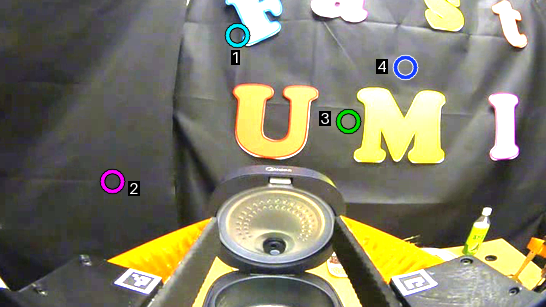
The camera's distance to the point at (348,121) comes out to 84.8 centimeters.
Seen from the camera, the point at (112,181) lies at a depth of 73.9 centimeters.
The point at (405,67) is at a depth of 77.7 centimeters.
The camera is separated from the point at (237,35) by 89.3 centimeters.
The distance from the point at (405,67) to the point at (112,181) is 118.8 centimeters.
